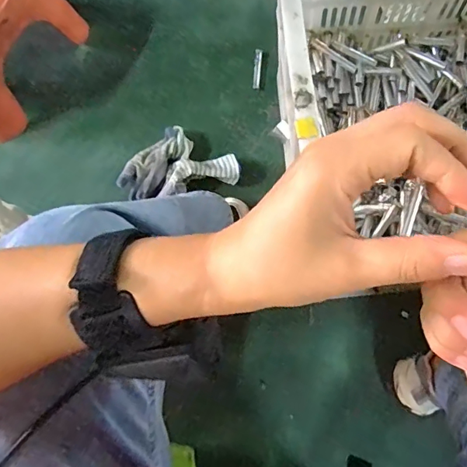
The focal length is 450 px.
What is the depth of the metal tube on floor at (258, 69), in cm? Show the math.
Edge pixels: (259, 49), (255, 90)
Real size ≈ 8.4 cm
Apparent size = sqrt((259 - 255)^2 + (90 - 49)^2) = 41 px
Depth = focal length * real size / apparent size = 450 * 8.4 / 41 = 92.2 cm
